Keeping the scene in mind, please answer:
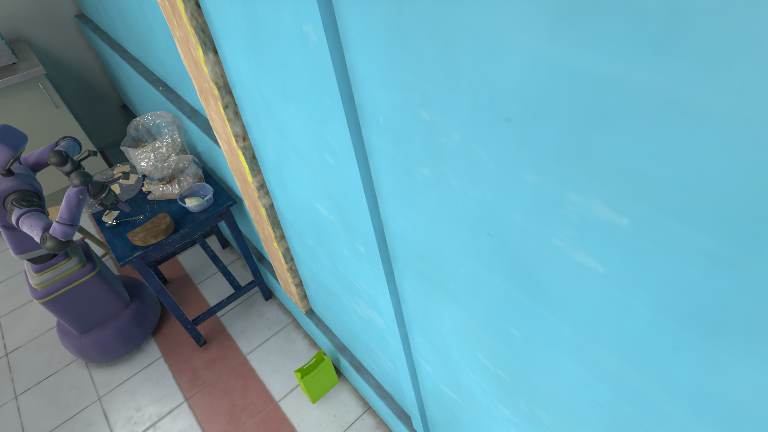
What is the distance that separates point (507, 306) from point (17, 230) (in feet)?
5.975

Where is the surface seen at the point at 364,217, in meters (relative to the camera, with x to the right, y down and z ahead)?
(-0.038, 0.003, 0.802)

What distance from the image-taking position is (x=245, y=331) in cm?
207.8

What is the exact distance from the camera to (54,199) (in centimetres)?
285.1

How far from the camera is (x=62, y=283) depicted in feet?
5.652

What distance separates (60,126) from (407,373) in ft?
9.128

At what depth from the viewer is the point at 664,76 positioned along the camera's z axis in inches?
11.77

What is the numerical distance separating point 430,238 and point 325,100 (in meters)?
0.288

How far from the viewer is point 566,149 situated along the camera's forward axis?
0.394m

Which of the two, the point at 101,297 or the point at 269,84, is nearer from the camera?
the point at 269,84

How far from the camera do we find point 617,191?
37.6 cm

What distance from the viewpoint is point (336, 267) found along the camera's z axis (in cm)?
119.3

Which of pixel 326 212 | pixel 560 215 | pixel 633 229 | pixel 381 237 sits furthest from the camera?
pixel 326 212

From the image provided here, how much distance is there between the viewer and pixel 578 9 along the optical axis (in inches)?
12.59

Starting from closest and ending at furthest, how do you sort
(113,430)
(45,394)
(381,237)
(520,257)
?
1. (520,257)
2. (381,237)
3. (113,430)
4. (45,394)

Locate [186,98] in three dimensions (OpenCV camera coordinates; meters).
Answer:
(-0.872, -0.519, 1.799)

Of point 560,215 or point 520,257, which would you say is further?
point 520,257

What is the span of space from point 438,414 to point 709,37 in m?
1.155

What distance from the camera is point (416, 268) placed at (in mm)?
787

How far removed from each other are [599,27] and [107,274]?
217.0cm

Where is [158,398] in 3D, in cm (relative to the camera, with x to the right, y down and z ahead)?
(-103.3, 83.6, 186.7)

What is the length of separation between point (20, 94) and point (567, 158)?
3.134 meters

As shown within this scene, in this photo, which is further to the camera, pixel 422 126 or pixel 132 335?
pixel 132 335
